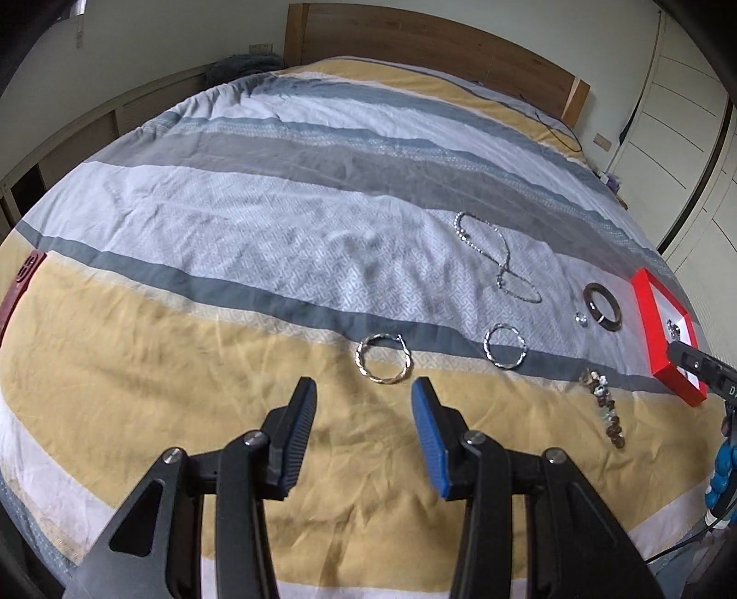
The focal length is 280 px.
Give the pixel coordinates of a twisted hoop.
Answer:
(383, 358)

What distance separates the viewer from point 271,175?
12.56 inches

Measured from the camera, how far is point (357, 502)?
0.133 metres

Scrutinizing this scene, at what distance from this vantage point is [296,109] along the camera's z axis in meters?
0.537

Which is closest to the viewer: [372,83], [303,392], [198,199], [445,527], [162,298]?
[303,392]

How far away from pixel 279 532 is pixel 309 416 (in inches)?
3.56

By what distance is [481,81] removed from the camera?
3.640 ft

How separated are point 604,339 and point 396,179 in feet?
1.118

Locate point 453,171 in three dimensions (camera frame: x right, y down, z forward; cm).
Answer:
(14.3, -22.4, 40.0)

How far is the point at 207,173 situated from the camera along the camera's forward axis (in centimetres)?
30.4

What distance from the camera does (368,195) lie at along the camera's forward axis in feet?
1.042

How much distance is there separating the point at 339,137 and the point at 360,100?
403 millimetres

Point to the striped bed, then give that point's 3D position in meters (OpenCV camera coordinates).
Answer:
(286,221), at (-0.077, -0.087, 0.261)

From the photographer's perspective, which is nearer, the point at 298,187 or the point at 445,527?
the point at 445,527

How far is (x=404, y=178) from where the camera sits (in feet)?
1.179

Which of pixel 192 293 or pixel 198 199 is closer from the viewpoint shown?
pixel 192 293

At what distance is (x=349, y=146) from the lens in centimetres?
41.2

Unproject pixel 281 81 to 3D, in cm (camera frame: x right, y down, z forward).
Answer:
(-33.0, -90.9, 81.4)

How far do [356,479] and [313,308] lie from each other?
4.89 inches
